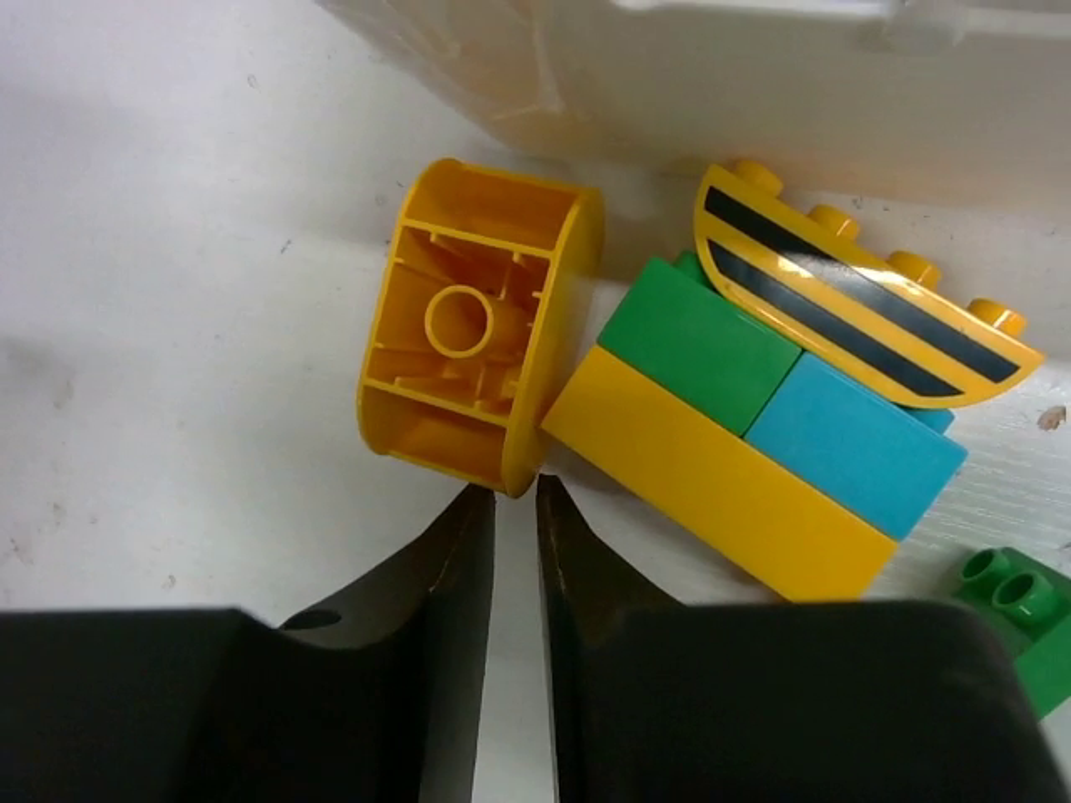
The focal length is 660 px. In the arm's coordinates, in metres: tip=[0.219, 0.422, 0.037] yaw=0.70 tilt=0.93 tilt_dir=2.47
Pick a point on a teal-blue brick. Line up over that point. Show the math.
Teal-blue brick: at (879, 460)
Where the gripper would land: (529, 487)
Gap right in the picture ≈ 0.071 m
Gap up in the picture ≈ 0.008 m
Picture right, in the arm's axes = (cos(yaw), sin(yaw)) = (cos(0.70), sin(0.70)) = (0.765, 0.644)
Picture up, in the arm's axes = (-sin(yaw), cos(yaw)) = (-0.644, 0.765)
Move = gap right * picture right + gap up * picture up = 0.071 * (0.765, 0.644) + 0.008 * (-0.644, 0.765) = (0.049, 0.052) m
Goal = tip + move = (0.219, 0.422) + (0.049, 0.052) = (0.268, 0.474) m
Length of the move = sqrt(0.049^2 + 0.052^2) = 0.071 m
Already lined up (within 0.02 m)? 0.071 >= 0.02, so no
